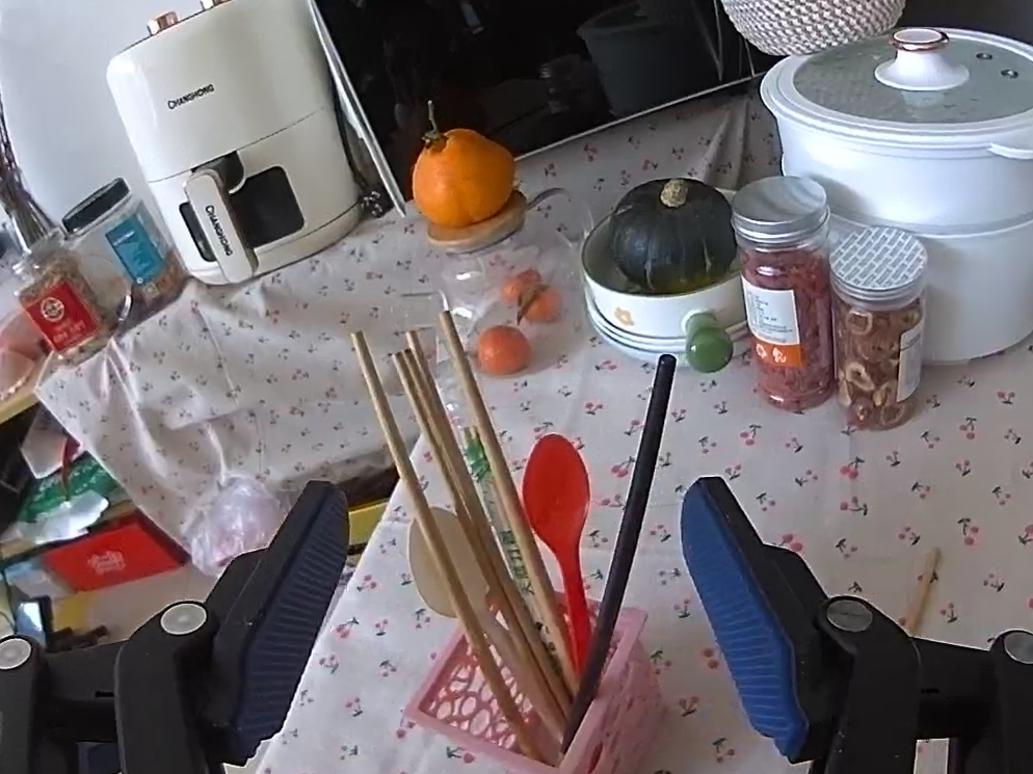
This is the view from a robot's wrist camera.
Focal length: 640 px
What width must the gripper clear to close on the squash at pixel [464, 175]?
7.4 cm
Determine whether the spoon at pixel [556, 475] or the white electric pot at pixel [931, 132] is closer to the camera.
the spoon
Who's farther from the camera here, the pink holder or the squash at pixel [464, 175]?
the squash
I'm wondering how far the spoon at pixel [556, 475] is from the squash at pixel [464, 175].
27.9 cm
